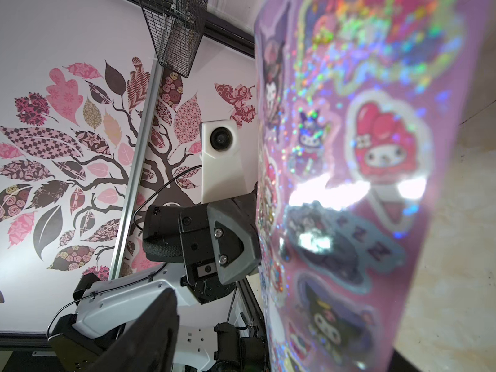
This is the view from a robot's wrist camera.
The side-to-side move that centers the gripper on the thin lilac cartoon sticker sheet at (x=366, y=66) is 26 mm to the right.
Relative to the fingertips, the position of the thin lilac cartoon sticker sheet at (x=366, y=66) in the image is higher.
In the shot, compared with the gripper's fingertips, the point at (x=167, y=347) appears lower.
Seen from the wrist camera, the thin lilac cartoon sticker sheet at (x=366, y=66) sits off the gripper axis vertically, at 88 mm up.
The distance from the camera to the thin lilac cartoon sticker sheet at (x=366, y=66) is 46 mm.
